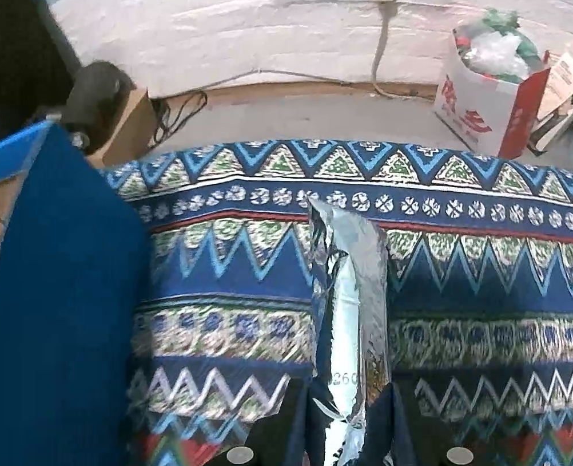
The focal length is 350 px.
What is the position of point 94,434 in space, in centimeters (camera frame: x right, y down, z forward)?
(-10.2, 9.3, 13.6)

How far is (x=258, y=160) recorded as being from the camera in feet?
0.70

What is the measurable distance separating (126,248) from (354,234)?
0.13m

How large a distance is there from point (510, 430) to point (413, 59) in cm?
74.1

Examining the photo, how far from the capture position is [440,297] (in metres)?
0.18

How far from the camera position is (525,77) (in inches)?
16.90

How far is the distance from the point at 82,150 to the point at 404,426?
790 mm

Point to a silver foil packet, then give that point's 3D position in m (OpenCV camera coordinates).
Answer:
[349,314], at (0.021, 0.028, 0.117)

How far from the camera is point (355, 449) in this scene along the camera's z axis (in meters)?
0.09

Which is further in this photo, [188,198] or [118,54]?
[118,54]

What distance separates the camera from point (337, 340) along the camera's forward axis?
11.2cm

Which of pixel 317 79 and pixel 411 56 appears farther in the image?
pixel 317 79

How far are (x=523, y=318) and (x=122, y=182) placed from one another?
27.8cm

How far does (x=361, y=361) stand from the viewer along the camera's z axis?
0.11 m

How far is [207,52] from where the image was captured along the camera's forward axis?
716mm

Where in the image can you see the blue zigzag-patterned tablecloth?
(492, 268)

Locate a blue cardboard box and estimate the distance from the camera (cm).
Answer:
(58, 314), 12.8 cm

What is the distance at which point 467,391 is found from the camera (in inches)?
6.04

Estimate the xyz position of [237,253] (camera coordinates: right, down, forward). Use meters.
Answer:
(-0.026, 0.011, 0.187)

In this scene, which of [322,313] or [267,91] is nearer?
[322,313]
